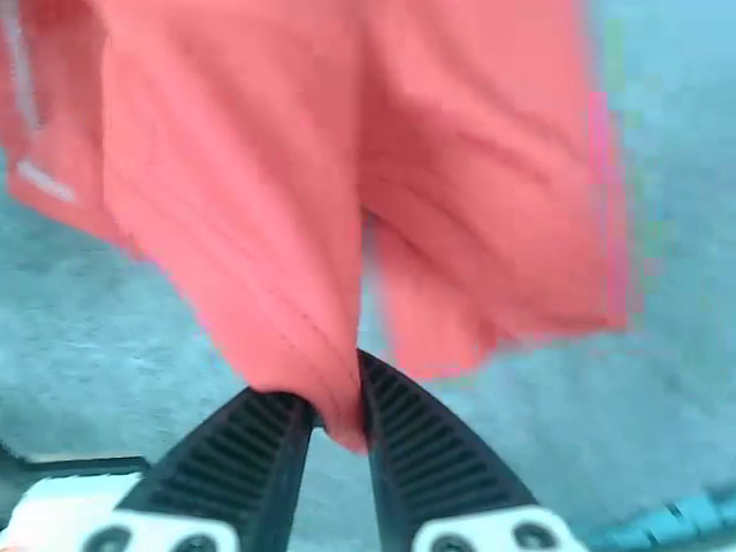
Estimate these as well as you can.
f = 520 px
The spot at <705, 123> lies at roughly 8 in from the camera.
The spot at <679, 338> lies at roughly 10 in from the camera.
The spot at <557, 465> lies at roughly 11 in from the camera.
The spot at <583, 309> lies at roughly 9 in from the camera.
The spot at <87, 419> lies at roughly 10 in from the camera.
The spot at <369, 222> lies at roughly 8 in from the camera.
